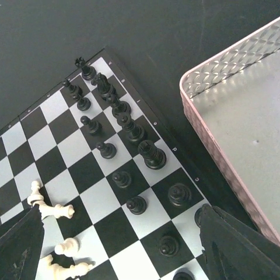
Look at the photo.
> Follow the gripper's pointing line: does it get within 5 cm of the pinkish tray near [234, 49]?
A. No
B. Yes
A
> Along the tool's pointing axis, how far past the tip is the pinkish tray near [234, 49]?
A. 6 cm
B. 12 cm
B
